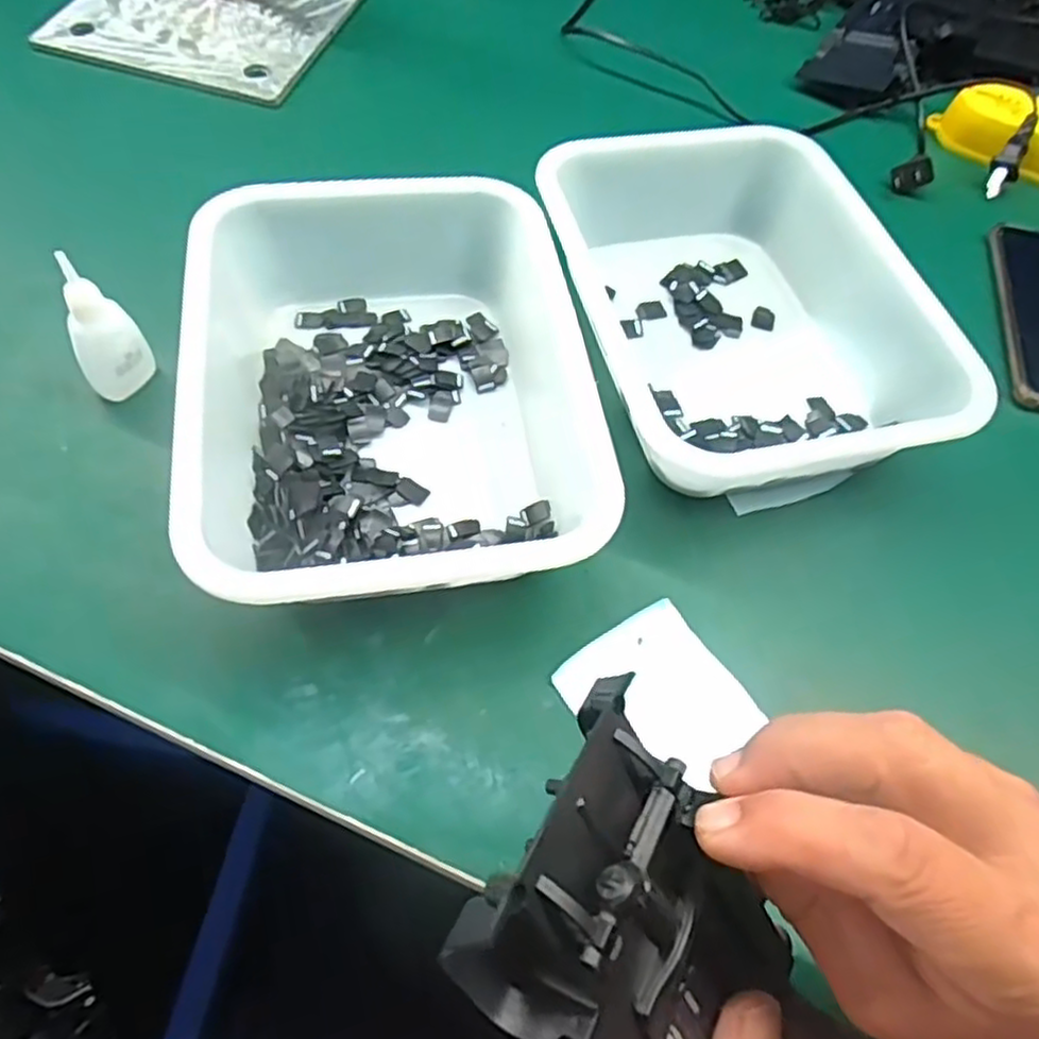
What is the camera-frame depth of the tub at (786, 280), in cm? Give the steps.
Opposite edges: (629, 135), (778, 506)
Actual span parallel to the image plane ≈ 22.7 cm
Apparent span = √((778 - 629)² + (506 - 135)²) = 400 px
Focal length ≈ 750 px
Depth = focal length · actual span / apparent span = 750 · 22.7 / 400 = 42.6 cm
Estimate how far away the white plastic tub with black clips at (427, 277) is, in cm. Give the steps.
Opposite edges: (170, 481), (624, 481)
Actual span parallel to the image plane ≈ 23.0 cm
Apparent span = 624 - 170 = 454 px
Depth = focal length · actual span / apparent span = 750 · 23.0 / 454 = 38.0 cm
